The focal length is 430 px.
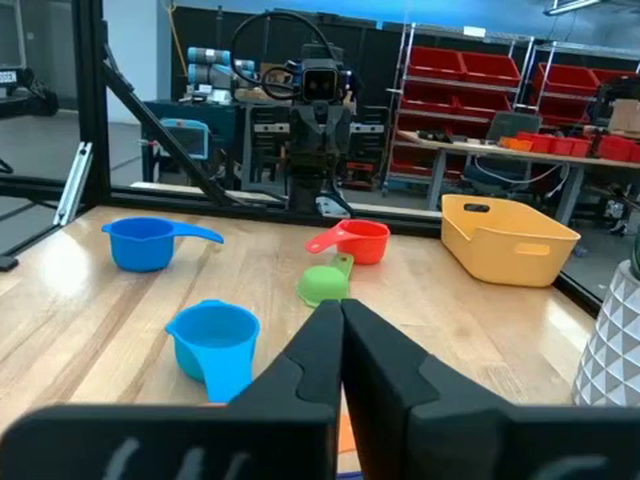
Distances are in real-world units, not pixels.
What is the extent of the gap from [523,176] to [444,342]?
12.268ft

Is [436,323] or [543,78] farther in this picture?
[543,78]

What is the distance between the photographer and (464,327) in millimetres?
484

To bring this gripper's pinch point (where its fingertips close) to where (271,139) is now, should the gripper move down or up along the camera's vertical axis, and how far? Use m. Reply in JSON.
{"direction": "up", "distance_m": 0.154}

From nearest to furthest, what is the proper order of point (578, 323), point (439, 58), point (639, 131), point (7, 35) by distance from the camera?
1. point (578, 323)
2. point (639, 131)
3. point (439, 58)
4. point (7, 35)

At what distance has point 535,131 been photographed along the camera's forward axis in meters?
3.656

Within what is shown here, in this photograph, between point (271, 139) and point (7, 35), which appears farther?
point (7, 35)

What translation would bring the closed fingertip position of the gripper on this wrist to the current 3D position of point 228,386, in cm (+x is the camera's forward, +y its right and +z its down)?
(18.5, -6.8, 8.2)

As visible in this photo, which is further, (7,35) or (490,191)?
(7,35)

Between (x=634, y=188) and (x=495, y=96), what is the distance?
1392 mm

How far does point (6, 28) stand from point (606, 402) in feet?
19.244

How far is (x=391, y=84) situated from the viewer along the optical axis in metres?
4.080

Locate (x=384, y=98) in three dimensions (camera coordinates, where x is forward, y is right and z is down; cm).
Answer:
(410.9, 60.2, -133.5)

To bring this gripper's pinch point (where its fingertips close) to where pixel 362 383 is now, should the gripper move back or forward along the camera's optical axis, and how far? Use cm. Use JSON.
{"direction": "back", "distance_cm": 2.8}

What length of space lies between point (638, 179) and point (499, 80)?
140.9cm

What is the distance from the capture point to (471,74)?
400.8cm

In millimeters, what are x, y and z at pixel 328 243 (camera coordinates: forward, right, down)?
(577, 11, 5)

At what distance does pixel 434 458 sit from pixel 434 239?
73.5cm

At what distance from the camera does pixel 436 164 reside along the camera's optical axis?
3.601m

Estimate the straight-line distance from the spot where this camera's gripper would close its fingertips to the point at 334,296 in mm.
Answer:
381

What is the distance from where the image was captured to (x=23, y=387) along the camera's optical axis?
1.009ft

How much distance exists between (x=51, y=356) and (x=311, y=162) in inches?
18.80

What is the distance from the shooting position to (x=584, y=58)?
14.037 ft

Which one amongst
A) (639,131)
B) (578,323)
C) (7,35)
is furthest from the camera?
(7,35)

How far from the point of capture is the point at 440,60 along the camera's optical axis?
13.177ft

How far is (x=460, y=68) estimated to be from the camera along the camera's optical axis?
4.022 meters

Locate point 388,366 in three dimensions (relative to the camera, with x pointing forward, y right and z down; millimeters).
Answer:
(70, 11, 20)
